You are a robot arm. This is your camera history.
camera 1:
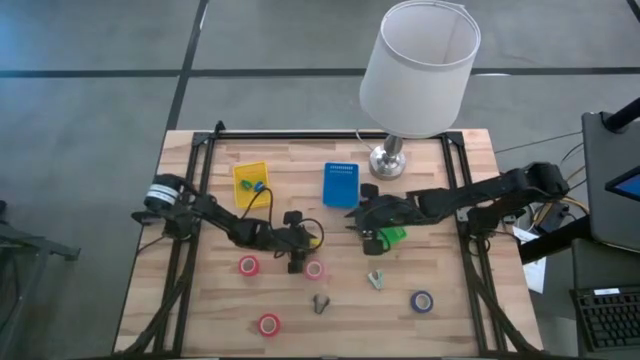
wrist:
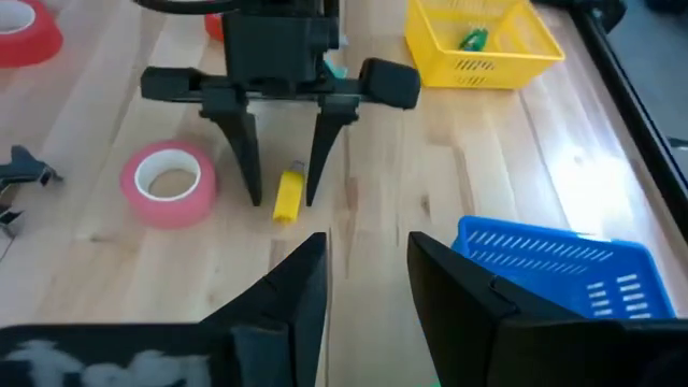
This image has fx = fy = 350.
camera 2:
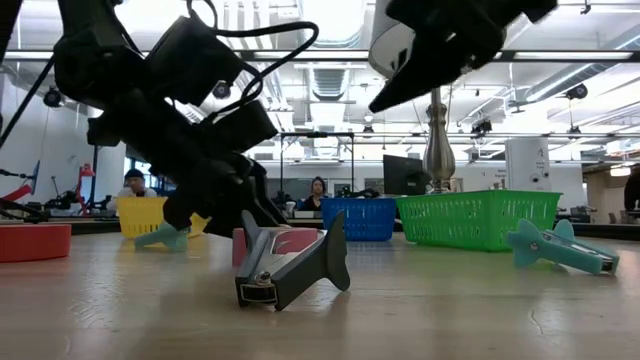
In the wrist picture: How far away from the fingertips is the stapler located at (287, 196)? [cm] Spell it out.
sixteen centimetres
